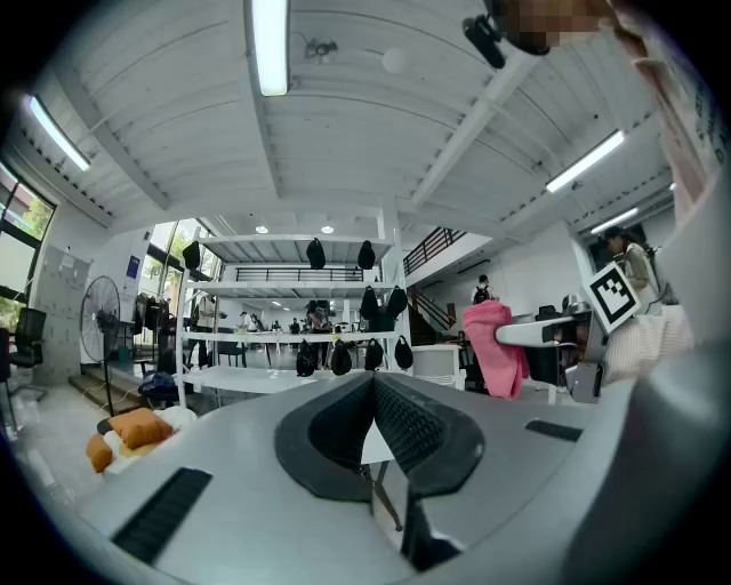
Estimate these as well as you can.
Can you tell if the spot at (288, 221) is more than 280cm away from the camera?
yes

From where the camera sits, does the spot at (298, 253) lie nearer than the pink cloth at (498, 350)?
no

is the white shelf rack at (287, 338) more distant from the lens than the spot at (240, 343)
no

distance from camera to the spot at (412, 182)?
about 208.9cm

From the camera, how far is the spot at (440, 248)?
about 498.4cm

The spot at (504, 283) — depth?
about 371.0cm

